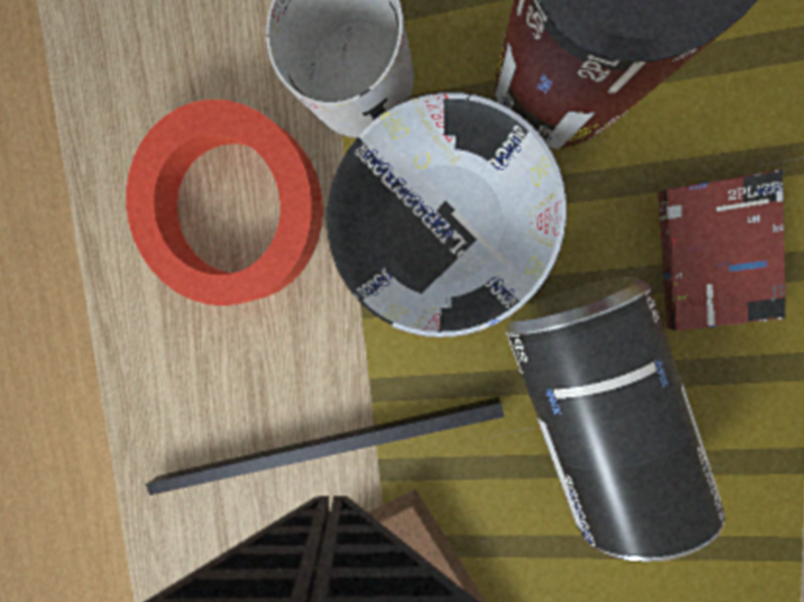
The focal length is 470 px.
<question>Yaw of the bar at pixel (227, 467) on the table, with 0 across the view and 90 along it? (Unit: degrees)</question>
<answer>17°</answer>
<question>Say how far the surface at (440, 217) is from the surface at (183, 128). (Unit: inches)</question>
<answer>5.9 inches</answer>
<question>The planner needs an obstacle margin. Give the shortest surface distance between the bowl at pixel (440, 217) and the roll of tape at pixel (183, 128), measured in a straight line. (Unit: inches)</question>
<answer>0.9 inches</answer>
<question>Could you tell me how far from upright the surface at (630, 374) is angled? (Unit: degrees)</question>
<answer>78°</answer>
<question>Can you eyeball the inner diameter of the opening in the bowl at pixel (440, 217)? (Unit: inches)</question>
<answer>4.0 inches</answer>
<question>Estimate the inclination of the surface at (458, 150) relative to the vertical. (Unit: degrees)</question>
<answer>41°</answer>
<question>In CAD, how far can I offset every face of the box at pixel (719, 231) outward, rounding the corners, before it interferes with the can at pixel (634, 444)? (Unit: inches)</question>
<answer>0.7 inches</answer>
